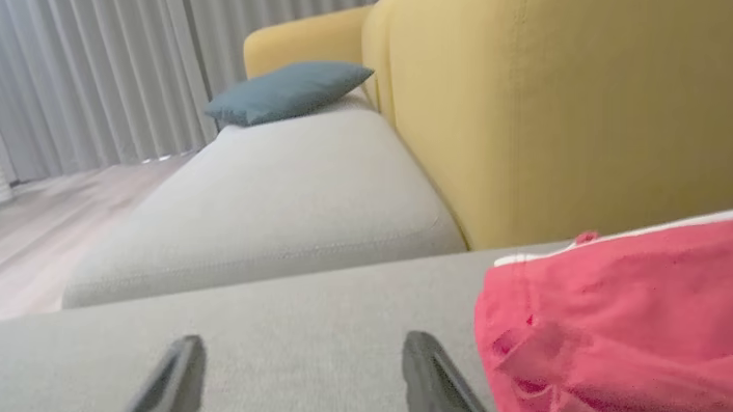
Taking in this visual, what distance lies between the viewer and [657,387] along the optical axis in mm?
169

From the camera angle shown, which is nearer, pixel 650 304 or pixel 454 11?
pixel 650 304

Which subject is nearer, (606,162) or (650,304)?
(650,304)

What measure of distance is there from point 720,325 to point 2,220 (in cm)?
326.5

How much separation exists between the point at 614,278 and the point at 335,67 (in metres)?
1.748

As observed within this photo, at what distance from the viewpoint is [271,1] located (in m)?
3.650

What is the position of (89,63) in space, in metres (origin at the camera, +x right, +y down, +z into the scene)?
(-1.948, -1.011, 3.622)

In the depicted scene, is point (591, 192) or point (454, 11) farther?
point (454, 11)

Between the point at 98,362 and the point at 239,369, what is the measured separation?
11.9 centimetres

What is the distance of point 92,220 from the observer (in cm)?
231.6

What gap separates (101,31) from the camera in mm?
3577

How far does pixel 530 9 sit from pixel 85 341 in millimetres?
498

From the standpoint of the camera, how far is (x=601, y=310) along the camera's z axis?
219 millimetres

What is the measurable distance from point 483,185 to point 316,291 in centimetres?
29.9

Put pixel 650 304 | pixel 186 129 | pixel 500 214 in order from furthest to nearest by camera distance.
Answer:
pixel 186 129 → pixel 500 214 → pixel 650 304

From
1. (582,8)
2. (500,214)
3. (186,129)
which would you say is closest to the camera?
(582,8)

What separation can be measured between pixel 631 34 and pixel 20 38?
412.8cm

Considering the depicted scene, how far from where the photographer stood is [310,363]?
30.0 centimetres

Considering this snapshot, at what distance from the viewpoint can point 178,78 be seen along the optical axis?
3690 mm

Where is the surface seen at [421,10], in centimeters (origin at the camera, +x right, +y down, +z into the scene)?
(9.1, -33.9, 100.9)

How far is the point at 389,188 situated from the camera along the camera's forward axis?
2.583 feet

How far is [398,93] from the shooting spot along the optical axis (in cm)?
142.9

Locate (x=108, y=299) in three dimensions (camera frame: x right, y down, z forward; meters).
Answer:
(-0.339, 0.118, 0.630)
